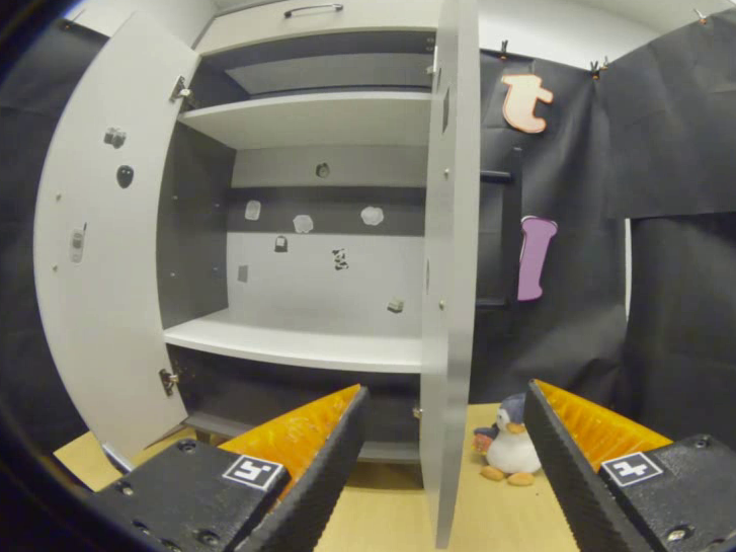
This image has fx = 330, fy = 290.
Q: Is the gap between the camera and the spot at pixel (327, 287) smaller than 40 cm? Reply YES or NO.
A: NO
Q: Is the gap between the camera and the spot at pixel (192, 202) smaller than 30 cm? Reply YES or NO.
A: NO
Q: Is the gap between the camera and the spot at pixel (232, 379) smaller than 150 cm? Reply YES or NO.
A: YES
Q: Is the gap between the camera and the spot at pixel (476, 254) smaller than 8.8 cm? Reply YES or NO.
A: NO
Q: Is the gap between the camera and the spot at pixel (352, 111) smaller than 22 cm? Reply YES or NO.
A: NO
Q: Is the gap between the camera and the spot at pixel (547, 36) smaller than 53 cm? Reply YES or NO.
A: NO
